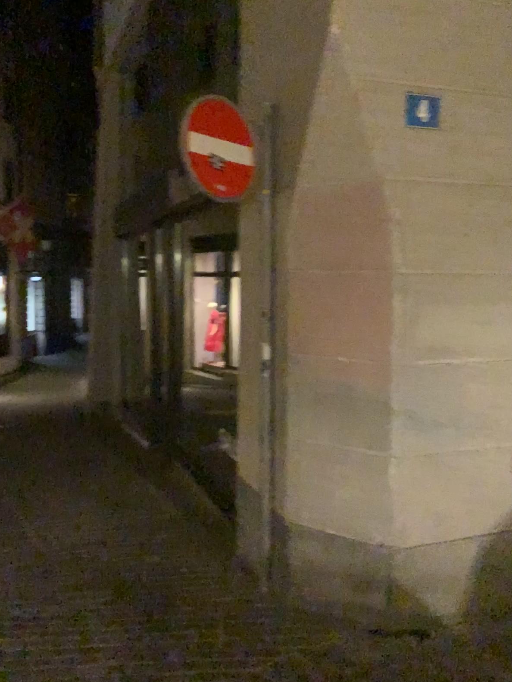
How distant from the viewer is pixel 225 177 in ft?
11.6

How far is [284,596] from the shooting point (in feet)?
12.1

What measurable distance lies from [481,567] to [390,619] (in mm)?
583

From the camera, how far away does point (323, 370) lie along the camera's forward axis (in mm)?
3492

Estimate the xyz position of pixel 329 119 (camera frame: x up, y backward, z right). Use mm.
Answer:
(1044, -3208, 345)

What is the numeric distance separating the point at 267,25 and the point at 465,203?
1336 millimetres

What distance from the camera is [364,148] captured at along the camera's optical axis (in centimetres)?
325

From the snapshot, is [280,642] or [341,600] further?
[341,600]

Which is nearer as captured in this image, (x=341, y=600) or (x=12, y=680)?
(x=12, y=680)

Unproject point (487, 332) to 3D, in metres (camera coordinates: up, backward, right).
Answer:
(0.05, -3.49, 1.16)

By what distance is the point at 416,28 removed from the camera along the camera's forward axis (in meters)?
3.22

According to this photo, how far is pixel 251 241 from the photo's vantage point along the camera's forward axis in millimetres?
3663

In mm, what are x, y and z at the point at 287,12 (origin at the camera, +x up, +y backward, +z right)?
(1664, -3423, 159)

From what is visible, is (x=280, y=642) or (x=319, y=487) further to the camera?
(x=319, y=487)

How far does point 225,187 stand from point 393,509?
1825 millimetres

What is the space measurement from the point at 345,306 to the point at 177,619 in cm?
175

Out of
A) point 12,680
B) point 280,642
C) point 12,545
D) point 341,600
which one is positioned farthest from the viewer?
point 12,545

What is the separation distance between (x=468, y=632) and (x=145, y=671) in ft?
5.06

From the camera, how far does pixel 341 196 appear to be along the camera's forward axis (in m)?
3.35

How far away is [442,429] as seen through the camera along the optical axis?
348cm

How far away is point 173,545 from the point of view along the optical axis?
4.63 meters

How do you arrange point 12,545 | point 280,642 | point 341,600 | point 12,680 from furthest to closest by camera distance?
1. point 12,545
2. point 341,600
3. point 280,642
4. point 12,680

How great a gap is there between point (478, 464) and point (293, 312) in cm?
121
